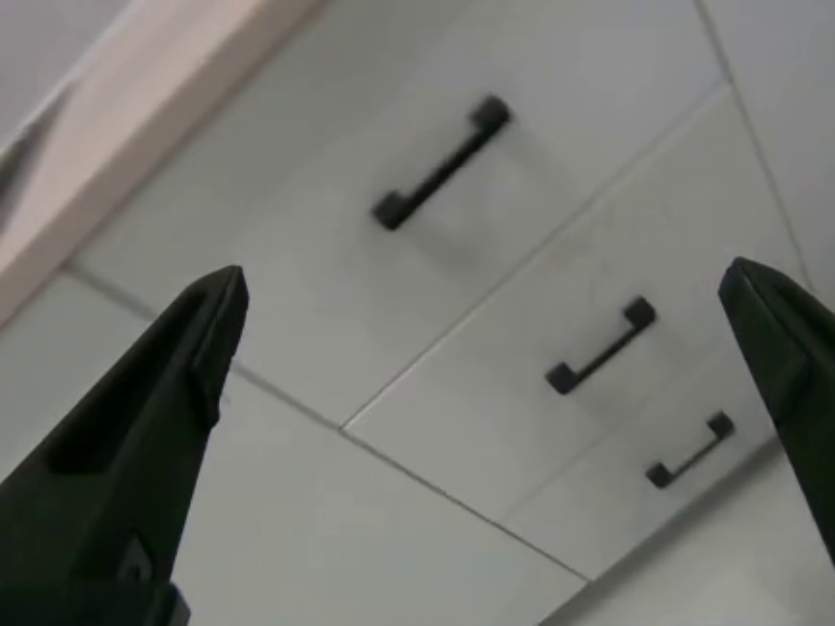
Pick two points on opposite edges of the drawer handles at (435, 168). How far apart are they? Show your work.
Physical span ≈ 10.1 cm
Edge pixels: (380, 222), (504, 102)
Span in the image = √((504 − 380)² + (222 − 102)²) = 173 px
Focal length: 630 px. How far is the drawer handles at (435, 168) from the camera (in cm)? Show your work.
Depth = focal length × physical span / span in the image = 630 × 10.1 / 173 = 36.8 cm
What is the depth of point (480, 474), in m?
0.53
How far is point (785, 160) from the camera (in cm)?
46.7
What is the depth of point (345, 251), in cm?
38.8
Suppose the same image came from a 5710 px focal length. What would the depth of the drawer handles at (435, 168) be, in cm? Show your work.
Depth = focal length × physical span / span in the image = 5710 × 10.1 / 173 = 333.4 cm
